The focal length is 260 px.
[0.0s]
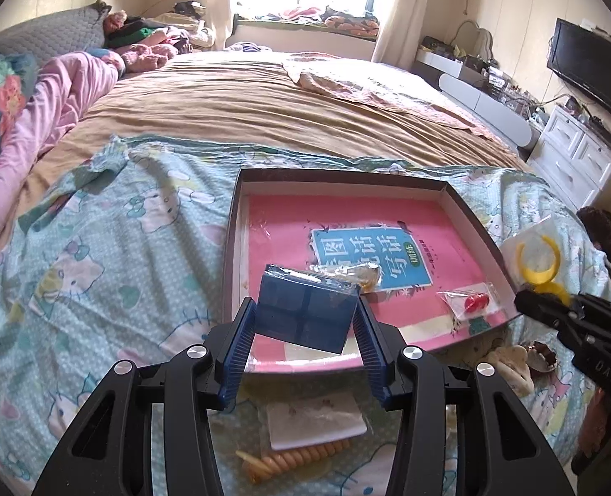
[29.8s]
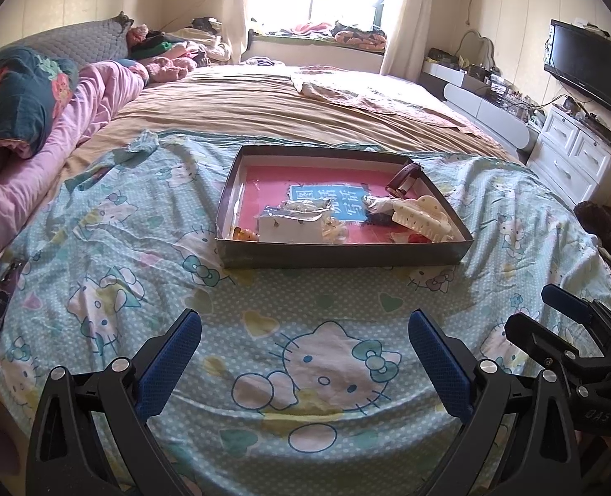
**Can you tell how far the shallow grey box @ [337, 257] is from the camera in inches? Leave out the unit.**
10.1

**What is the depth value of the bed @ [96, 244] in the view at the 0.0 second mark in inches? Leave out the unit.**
8.8

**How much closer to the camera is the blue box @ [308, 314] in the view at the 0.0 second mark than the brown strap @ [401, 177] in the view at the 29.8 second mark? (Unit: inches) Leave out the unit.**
9.4

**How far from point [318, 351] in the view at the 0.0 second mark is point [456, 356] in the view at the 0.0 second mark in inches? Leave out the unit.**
5.4

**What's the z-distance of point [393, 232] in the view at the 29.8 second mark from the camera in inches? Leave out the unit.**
12.5

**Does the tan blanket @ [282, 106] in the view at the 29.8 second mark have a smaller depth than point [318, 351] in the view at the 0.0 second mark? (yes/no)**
no

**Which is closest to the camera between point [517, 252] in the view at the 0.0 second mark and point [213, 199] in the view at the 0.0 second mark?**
point [517, 252] in the view at the 0.0 second mark

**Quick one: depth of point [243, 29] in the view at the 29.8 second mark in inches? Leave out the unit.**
66.8

